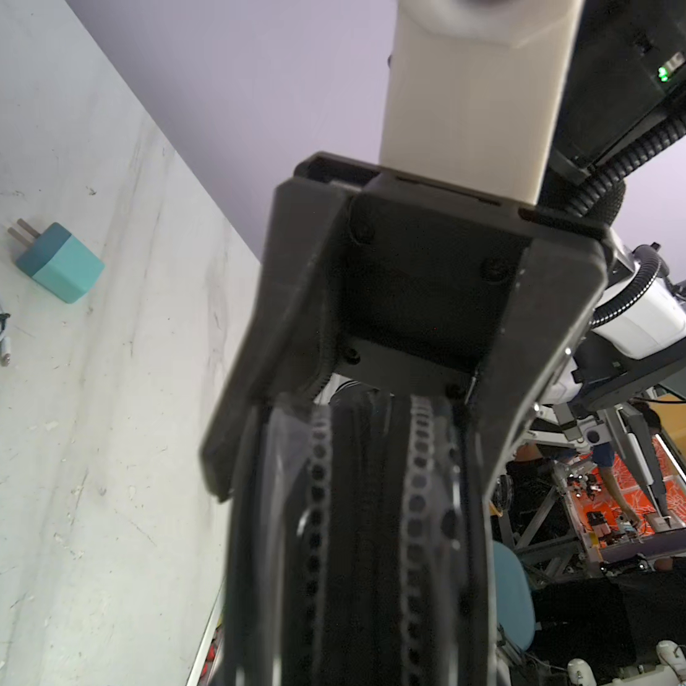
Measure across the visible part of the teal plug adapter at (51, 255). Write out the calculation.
True size ≈ 4.3 cm
Edge pixels: (33, 278), (70, 233)
Size in pixels = √((70 - 33)² + (278 - 233)²) = 58 px
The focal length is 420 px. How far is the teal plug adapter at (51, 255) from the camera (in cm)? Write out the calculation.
Depth = focal length · true size / size in pixels = 420 · 4.3 / 58 = 31.1 cm
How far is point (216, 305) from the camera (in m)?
0.511
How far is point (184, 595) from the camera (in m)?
0.331
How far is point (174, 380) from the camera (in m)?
0.409
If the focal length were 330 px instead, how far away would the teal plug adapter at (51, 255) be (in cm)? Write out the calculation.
Depth = focal length · true size / size in pixels = 330 · 4.3 / 58 = 24.5 cm
